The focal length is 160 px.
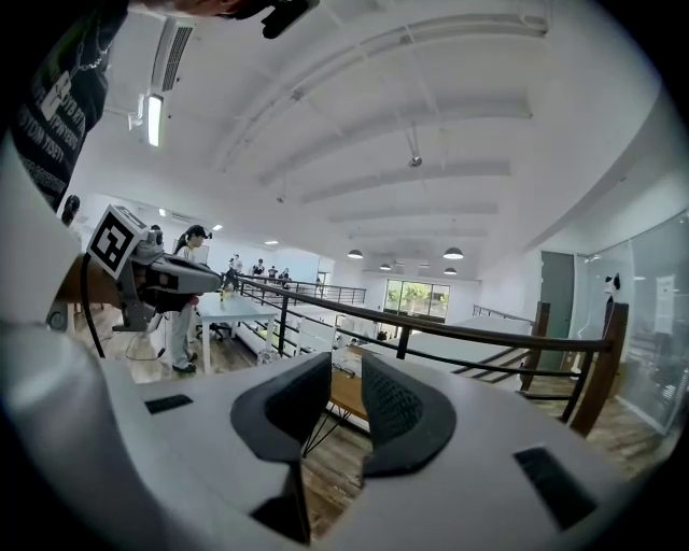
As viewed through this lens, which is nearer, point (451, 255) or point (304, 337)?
point (304, 337)

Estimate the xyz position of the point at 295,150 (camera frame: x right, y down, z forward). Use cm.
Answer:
(-109.2, -267.5, 288.6)

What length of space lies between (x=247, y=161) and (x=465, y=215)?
6.04 metres

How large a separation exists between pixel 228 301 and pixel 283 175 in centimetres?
351.6

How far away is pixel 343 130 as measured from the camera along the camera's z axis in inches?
92.13

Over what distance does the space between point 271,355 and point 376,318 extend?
140.0 cm

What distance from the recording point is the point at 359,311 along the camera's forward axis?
1.33m

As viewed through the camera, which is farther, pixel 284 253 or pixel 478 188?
pixel 284 253

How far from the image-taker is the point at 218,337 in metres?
2.22

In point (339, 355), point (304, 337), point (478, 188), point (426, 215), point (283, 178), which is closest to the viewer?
point (339, 355)

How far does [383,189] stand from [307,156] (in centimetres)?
211.3

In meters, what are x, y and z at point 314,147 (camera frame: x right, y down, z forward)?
(-0.657, -2.641, 2.835)

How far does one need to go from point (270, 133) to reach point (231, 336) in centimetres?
384.7

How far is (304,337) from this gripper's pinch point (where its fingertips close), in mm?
1466

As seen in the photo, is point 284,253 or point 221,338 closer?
point 221,338

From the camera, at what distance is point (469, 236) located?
185.26 inches

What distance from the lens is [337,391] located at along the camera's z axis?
64.1 cm

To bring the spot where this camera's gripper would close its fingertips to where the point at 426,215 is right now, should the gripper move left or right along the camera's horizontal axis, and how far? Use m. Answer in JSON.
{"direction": "right", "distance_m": 2.468}

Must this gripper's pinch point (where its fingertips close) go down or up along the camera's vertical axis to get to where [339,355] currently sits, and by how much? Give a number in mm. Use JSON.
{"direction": "down", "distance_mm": 445}

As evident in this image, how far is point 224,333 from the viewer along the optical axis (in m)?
2.47

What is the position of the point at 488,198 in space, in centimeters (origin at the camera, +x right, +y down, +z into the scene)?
(363.6, -195.9, 313.8)

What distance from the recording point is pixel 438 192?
3546mm

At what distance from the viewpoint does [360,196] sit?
4.46m

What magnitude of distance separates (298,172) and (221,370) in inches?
173.42

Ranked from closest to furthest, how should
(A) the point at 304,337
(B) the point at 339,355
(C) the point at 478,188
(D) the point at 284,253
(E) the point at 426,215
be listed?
1. (B) the point at 339,355
2. (A) the point at 304,337
3. (C) the point at 478,188
4. (E) the point at 426,215
5. (D) the point at 284,253

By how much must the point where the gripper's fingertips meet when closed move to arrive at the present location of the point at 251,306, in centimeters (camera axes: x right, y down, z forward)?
(-119.5, 34.5, 175.2)

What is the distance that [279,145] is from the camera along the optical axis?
2.73 meters
